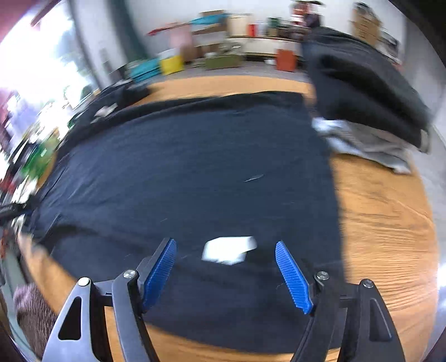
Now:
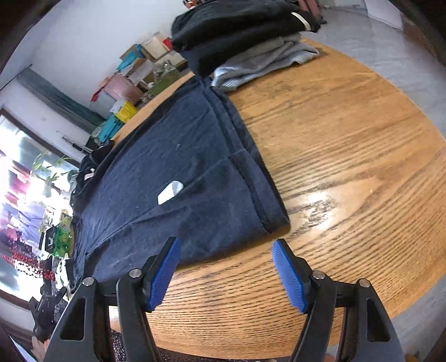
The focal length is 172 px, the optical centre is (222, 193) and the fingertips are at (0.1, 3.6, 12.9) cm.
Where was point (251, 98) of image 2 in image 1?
[350, 181]
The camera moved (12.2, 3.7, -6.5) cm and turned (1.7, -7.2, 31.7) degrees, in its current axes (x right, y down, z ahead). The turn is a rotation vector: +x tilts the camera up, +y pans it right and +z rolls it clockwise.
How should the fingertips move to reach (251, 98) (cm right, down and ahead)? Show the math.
In image 1: (350, 181)
Lens distortion: too large to triangulate
Estimated depth ≈ 23.5 cm
Right of the camera ≈ 4.5 cm
Down from the camera ≈ -14.8 cm
Offset = (right, down, depth) − fingertips = (4.5, -14.8, 23.5) − (0.1, 3.6, 12.9) = (4.4, -18.4, 10.6) cm
Between the fingers? no
